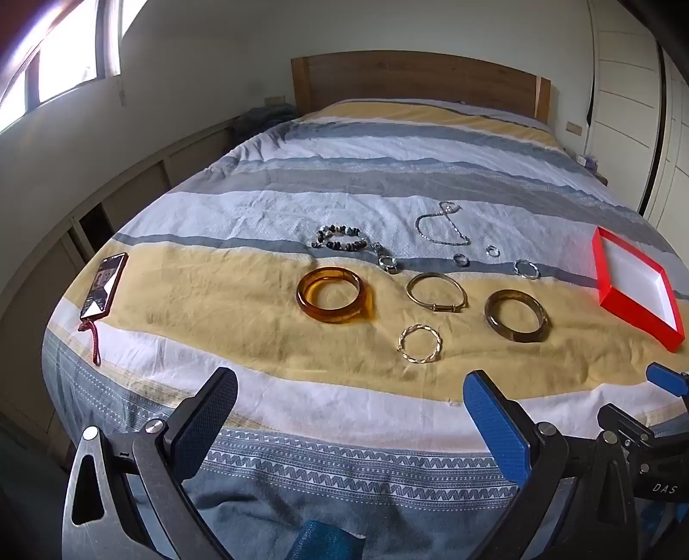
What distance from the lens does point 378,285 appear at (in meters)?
0.300

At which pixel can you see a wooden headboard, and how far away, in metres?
[420,80], 1.300 metres

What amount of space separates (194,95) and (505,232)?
1754 mm

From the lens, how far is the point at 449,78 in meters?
1.245

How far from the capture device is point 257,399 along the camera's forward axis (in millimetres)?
205

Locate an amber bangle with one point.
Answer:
(332, 294)

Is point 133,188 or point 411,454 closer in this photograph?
point 411,454

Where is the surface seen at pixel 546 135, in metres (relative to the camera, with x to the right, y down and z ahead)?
(1.179, -0.948, 1.055)

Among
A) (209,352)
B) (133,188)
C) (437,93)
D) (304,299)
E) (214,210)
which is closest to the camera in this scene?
(209,352)

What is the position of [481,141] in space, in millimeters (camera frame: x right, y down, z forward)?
(541, -624, 871)

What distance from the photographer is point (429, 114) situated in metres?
1.155

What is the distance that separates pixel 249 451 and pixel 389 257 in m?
0.271

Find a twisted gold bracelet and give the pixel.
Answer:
[419,343]

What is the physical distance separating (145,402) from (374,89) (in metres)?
1.950

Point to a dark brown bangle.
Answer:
[516,315]

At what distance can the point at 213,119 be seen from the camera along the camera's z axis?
4.292 feet

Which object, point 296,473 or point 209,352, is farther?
point 209,352

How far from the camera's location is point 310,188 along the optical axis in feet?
1.681

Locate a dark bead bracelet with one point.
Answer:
(340, 239)

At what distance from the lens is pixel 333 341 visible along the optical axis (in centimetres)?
25.1

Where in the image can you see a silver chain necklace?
(444,228)

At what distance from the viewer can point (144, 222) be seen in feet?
1.473

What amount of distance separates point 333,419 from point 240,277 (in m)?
0.210
